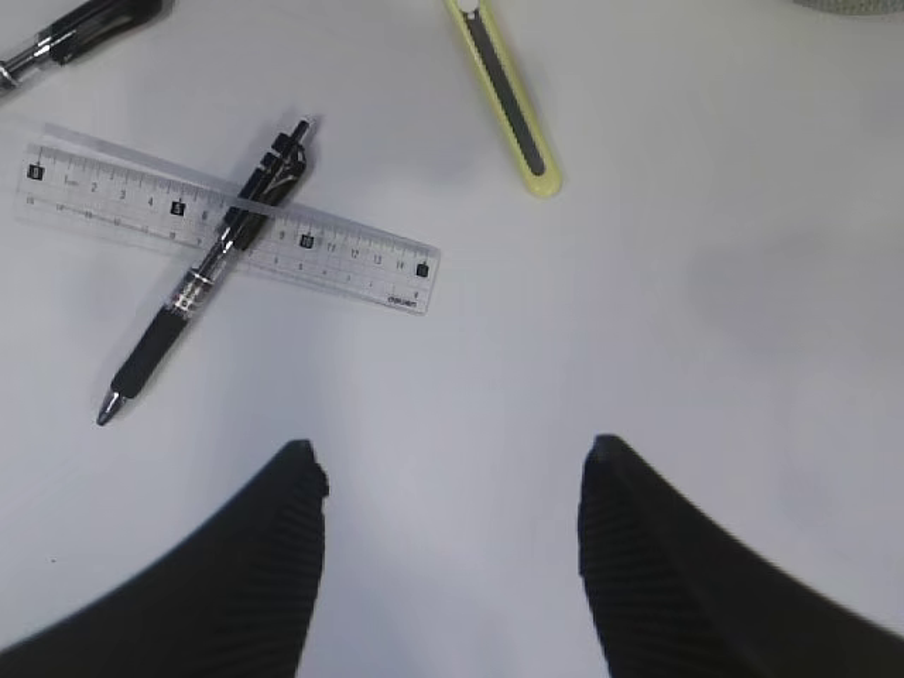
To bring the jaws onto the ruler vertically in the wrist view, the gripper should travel 6 millimetres up.
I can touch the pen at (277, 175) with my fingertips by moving 65 millimetres left, 8 millimetres up and 180 millimetres forward.
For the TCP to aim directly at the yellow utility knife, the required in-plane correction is 30 millimetres right and 39 millimetres up.
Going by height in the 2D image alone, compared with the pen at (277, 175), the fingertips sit lower.
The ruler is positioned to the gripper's left.
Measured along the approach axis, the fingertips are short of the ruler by 163 millimetres.
